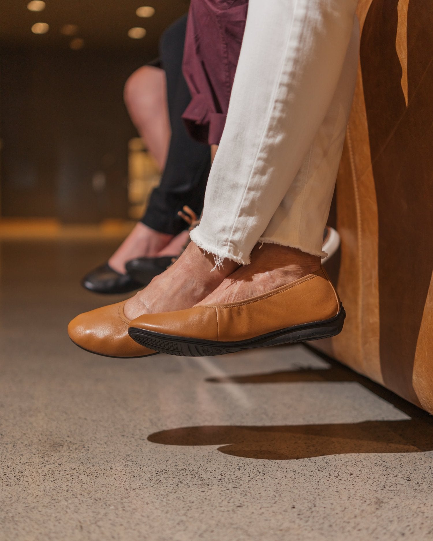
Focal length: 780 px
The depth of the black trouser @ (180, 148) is 1368 millimetres.
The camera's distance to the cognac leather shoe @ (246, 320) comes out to 881 millimetres.
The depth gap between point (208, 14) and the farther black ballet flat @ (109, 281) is 411 millimetres.
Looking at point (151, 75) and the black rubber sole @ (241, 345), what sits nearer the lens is the black rubber sole @ (241, 345).
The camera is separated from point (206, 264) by 910 millimetres.
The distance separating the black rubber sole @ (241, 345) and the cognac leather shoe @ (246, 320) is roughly 28 millimetres.
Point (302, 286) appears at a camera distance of 900 millimetres.
